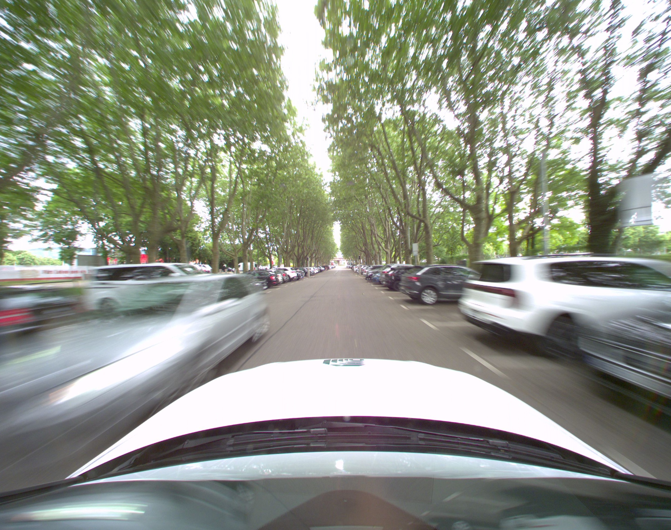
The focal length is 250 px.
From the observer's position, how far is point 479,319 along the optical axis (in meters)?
4.56

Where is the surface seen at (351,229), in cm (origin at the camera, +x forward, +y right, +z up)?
(7593, 352, 1019)

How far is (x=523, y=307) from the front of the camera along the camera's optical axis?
4055mm

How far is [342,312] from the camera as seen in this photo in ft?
26.2

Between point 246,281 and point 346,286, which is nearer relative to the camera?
point 246,281

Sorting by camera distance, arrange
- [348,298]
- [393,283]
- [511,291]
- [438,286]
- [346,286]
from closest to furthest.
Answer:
[511,291] < [438,286] < [348,298] < [393,283] < [346,286]

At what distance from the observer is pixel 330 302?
1020 centimetres

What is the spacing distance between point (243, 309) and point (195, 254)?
67106mm

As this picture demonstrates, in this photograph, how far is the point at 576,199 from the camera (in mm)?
22121

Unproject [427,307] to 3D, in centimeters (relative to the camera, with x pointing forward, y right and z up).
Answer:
(872, 304, -151)

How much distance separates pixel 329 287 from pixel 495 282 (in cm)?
1337

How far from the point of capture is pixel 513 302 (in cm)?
405

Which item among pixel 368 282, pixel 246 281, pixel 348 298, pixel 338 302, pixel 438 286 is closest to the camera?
pixel 246 281

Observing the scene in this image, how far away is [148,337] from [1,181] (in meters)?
10.3

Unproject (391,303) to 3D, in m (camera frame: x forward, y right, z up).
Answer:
(9.50, 1.95, -1.51)

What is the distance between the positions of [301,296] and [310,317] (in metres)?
5.42

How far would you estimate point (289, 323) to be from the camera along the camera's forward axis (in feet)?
21.9

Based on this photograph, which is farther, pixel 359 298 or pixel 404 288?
pixel 359 298

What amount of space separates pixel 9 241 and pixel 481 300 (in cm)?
4643

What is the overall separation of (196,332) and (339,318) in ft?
14.5

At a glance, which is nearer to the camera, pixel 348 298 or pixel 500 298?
pixel 500 298

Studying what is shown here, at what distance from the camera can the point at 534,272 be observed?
4.23 m

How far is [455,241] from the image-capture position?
53.0 m
